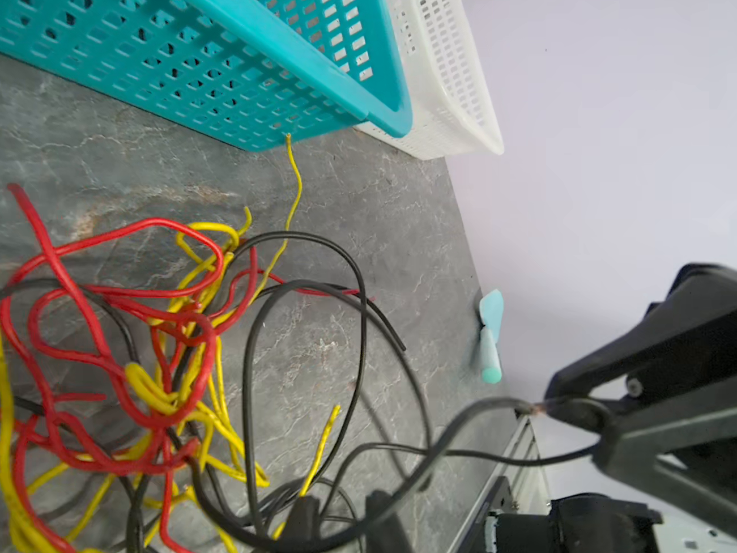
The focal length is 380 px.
How far should the fingers shift up or down, in the wrist frame, to be in line with the white basket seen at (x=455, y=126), in inches? Number only. Positive means up. 2.4
Which way to the white basket from the tool tip, left or right? right
What forward advance puts the fingertips level with the white basket, in inches? Number only. 14.1
